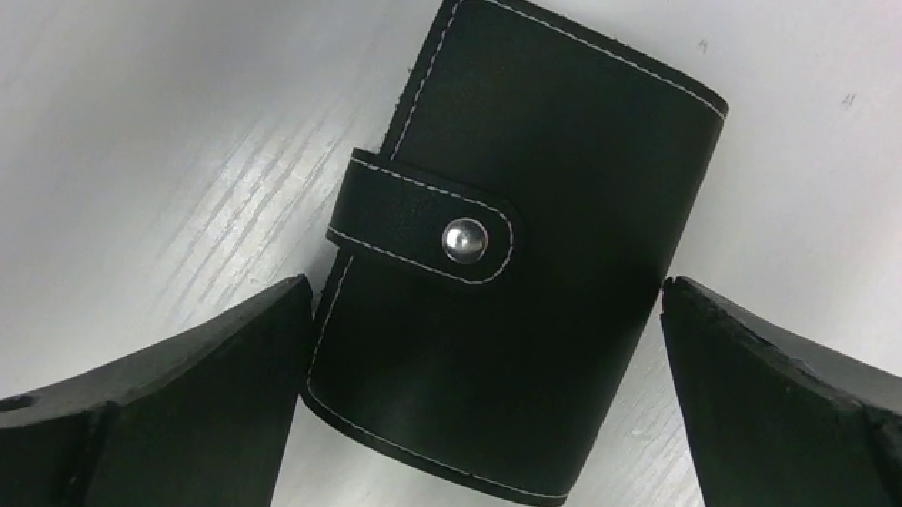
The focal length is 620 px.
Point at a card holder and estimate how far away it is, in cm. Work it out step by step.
Position in the image: (508, 220)
Opposite edges: (405, 461), (586, 29)
Size in pixels = sqrt((586 - 405)**2 + (461 - 29)**2) = 468 px
Actual size ~ 10.2 cm
Depth = focal length * actual size / size in pixels = 620 * 10.2 / 468 = 13.5 cm
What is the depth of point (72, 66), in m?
0.143
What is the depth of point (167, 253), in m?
0.148
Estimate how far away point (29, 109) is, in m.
0.142
